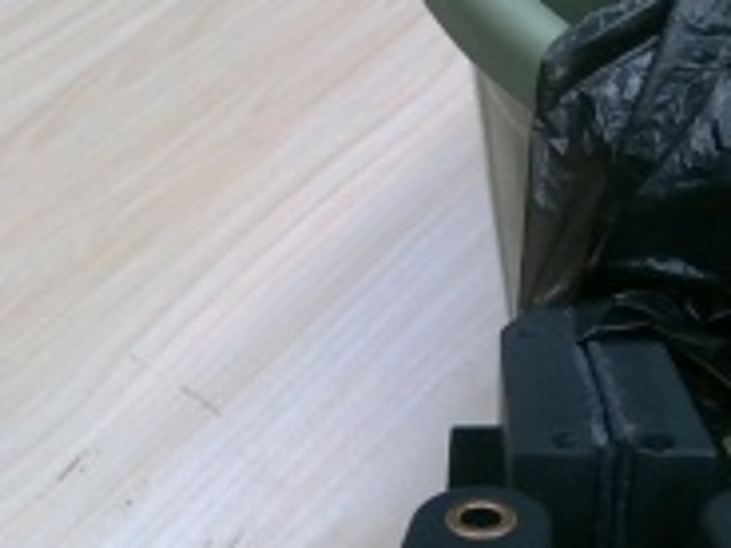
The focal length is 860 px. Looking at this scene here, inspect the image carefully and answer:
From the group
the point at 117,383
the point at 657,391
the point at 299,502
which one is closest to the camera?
the point at 657,391

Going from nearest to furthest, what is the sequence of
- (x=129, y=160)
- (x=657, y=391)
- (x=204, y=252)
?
(x=657, y=391) < (x=204, y=252) < (x=129, y=160)

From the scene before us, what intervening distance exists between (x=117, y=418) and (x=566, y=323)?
0.236 meters

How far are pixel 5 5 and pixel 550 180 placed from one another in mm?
448

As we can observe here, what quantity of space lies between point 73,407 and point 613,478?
0.271 metres

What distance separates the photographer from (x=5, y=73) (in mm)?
444

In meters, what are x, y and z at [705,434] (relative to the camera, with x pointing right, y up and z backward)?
(0.033, -0.015, -0.078)

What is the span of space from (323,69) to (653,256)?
34.7 cm

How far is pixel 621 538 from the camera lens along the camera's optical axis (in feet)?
0.254

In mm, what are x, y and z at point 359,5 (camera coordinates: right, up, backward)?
(-1, 137, -454)

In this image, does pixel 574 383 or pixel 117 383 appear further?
pixel 117 383

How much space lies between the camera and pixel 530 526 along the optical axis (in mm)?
70

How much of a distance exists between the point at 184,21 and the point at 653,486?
425 millimetres

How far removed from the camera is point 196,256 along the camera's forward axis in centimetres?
35.6

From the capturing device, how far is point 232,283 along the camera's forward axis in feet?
1.129

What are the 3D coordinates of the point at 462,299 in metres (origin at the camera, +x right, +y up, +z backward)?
(0.038, -0.010, -0.326)

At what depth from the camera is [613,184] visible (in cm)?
9.3

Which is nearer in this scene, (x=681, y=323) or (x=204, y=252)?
(x=681, y=323)

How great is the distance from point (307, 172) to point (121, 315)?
0.320 ft

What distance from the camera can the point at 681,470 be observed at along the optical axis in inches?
2.97

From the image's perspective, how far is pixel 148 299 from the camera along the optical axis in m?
0.344

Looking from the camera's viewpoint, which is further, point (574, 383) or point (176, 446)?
point (176, 446)

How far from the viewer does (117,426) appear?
1.016 ft
